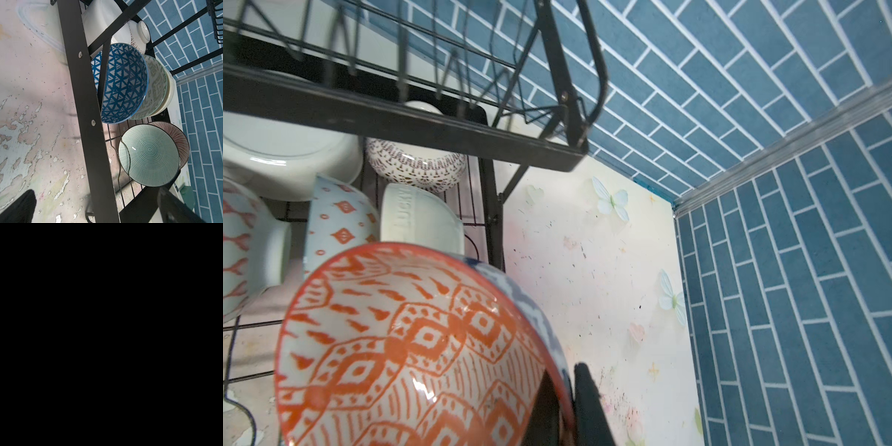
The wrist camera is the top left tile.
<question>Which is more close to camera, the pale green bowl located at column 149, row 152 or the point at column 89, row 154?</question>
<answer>the point at column 89, row 154</answer>
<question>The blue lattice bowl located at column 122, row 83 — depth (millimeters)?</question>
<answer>228 mm</answer>
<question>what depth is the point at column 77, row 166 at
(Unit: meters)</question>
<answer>0.202 m</answer>
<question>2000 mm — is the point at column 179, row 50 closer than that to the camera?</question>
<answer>yes</answer>
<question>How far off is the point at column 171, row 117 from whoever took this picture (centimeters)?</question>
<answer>64.4 cm</answer>
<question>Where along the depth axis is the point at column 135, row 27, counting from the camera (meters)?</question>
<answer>0.322 m</answer>
